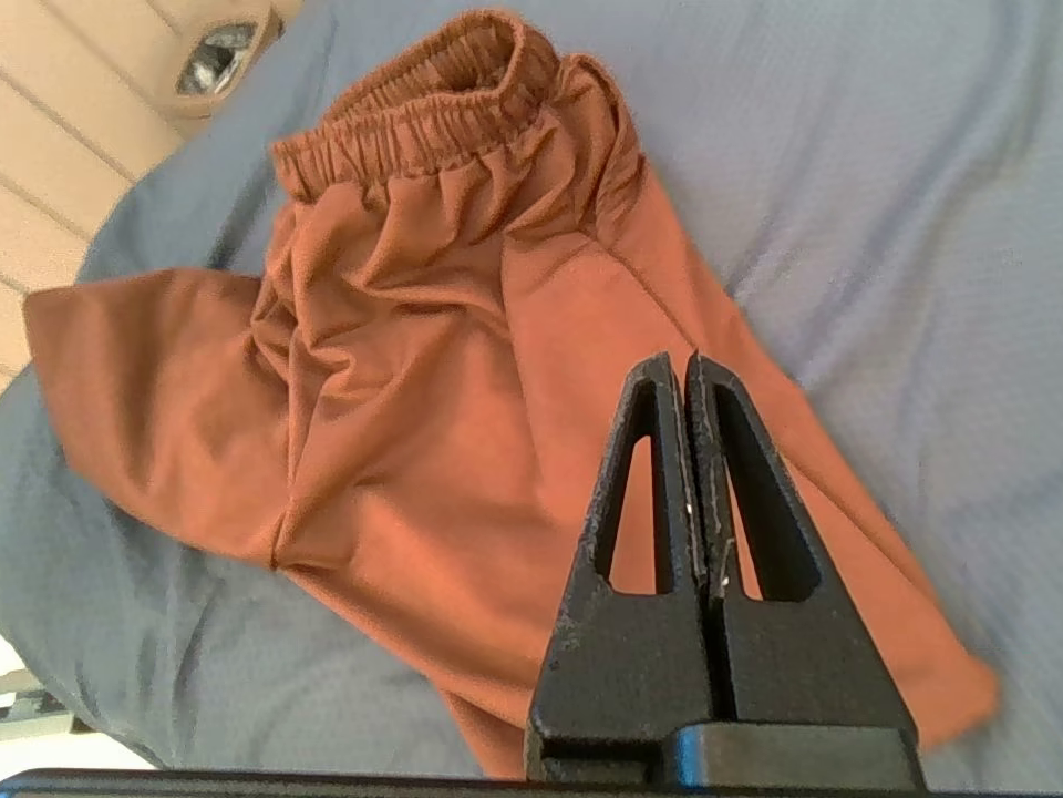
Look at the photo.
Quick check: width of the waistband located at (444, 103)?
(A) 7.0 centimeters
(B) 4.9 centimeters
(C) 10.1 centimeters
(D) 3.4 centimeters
A
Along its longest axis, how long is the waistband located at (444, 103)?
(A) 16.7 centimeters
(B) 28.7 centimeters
A
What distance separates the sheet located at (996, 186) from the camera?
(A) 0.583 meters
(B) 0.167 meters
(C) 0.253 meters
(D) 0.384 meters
D
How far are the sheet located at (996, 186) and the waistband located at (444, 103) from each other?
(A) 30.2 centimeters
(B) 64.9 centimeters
A
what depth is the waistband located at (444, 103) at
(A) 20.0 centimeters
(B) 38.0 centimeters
B
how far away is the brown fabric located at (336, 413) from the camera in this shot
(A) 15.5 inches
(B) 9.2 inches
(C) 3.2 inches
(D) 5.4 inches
A
